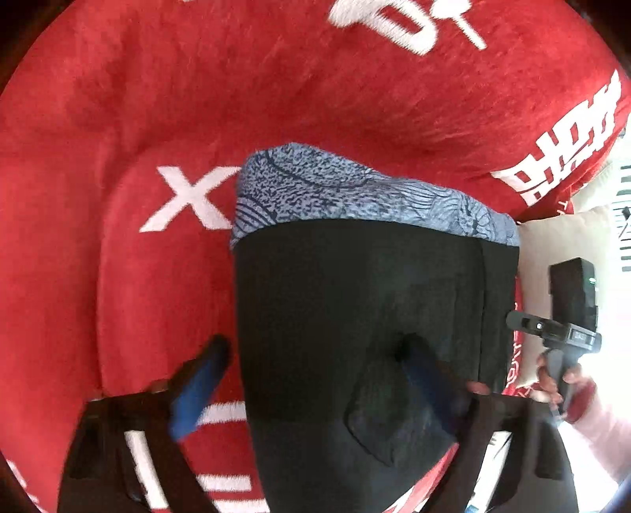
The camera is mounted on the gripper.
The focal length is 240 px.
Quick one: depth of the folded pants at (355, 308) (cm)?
9
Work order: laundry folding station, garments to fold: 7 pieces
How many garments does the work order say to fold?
7 pieces
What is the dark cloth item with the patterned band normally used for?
It looks like a garment, which is normally worn on the body.
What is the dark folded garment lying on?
Red fabric with white lettering
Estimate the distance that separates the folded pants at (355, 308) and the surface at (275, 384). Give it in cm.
4
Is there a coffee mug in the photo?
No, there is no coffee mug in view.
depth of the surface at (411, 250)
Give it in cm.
11
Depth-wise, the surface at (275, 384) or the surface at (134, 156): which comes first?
surface at (275, 384)
